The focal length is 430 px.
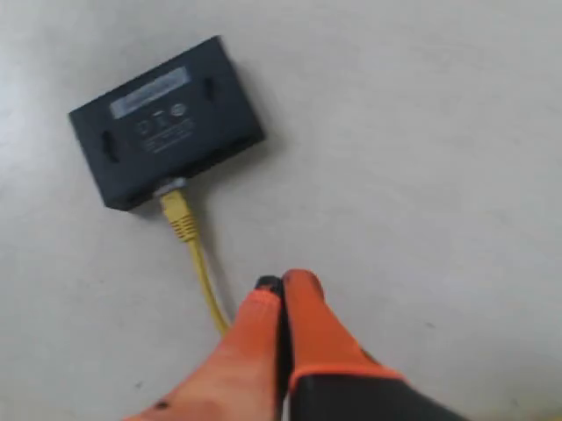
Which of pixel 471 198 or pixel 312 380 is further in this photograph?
pixel 471 198

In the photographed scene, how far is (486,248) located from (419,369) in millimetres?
68

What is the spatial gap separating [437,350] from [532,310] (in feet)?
0.160

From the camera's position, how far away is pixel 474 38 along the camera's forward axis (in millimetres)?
231

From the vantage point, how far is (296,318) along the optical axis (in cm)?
9.0

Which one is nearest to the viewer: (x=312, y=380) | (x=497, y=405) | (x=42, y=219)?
(x=312, y=380)

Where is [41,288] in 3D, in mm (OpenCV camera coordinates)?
(-125, 50, 229)

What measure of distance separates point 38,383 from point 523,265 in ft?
0.823

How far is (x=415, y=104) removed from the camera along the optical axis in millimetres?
229

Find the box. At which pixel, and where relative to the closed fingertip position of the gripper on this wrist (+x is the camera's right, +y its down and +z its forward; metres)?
[167, 120], offset (-0.055, -0.068, 0.087)

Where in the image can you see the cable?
(186, 230)

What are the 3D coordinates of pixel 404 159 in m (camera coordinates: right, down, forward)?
(0.065, -0.018, 0.225)

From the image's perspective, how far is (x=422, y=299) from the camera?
0.215m

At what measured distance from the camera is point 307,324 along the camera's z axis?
8.8 cm

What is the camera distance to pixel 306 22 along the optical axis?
241 mm

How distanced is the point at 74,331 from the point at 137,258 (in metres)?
0.049

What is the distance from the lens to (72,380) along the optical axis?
222 millimetres

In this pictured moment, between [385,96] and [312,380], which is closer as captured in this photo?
[312,380]

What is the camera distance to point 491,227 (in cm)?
21.7
